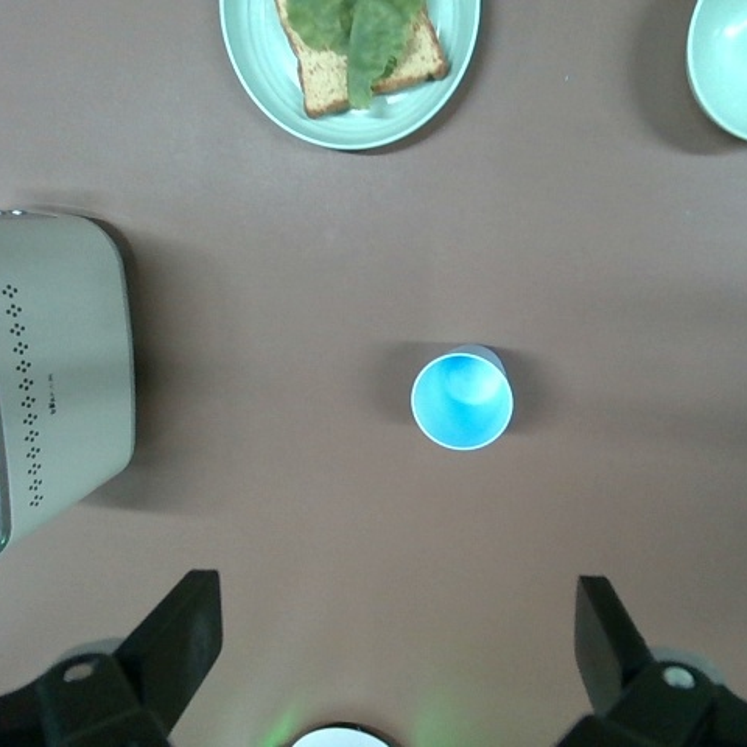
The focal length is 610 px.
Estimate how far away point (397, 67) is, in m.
0.46
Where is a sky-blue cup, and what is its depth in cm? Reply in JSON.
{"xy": [461, 392], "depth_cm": 54.0}
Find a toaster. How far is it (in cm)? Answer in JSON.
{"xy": [33, 361], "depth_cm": 43.3}
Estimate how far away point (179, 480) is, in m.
0.60
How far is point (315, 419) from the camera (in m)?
0.57
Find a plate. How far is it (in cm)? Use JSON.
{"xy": [262, 55], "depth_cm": 47.7}
